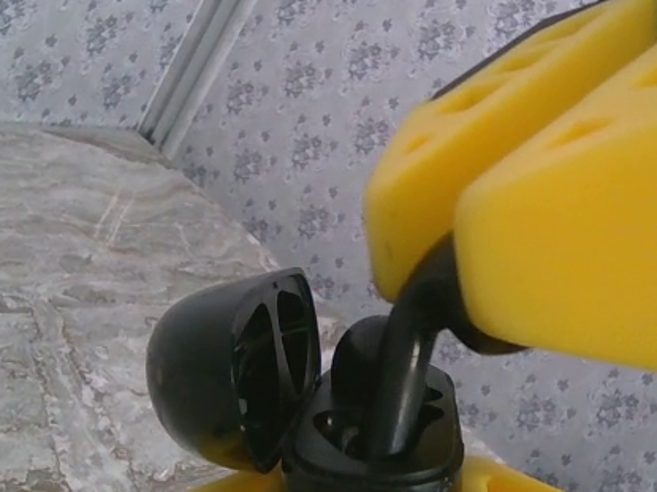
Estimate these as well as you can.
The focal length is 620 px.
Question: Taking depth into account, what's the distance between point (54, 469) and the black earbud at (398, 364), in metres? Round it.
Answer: 0.34 metres

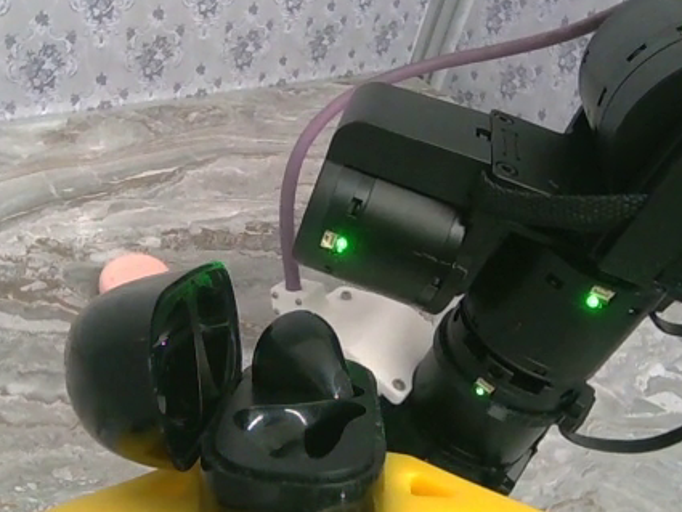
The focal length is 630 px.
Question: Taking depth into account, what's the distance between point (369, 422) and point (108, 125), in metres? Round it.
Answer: 0.57 metres

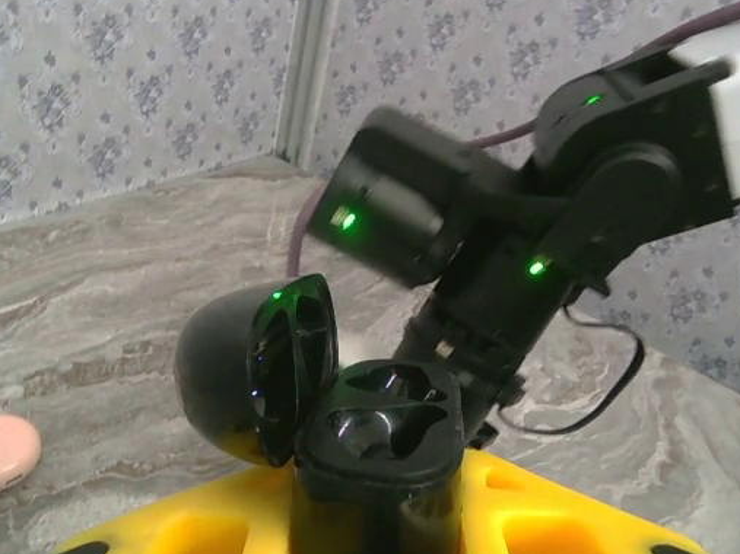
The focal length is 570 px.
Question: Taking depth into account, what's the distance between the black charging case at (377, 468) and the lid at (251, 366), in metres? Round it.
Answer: 0.02 metres

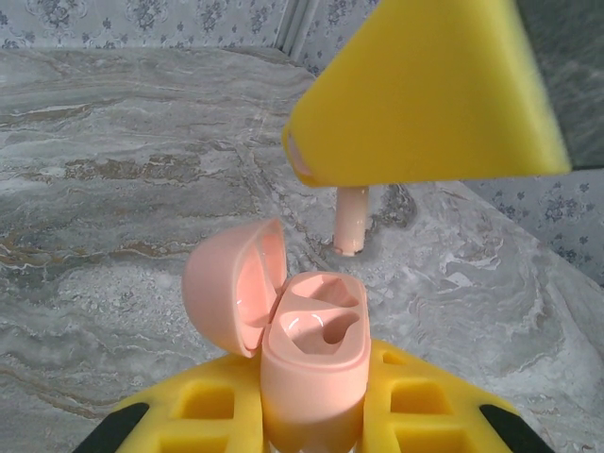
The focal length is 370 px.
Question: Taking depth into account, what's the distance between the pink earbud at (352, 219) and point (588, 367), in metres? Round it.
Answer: 0.45 metres

